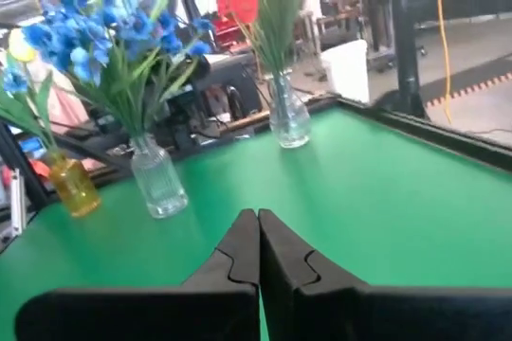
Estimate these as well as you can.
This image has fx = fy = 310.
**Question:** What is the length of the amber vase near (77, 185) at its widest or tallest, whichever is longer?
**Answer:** Best guess, 12.9 centimeters.

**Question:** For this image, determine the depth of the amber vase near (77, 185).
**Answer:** That's 57.5 centimeters.

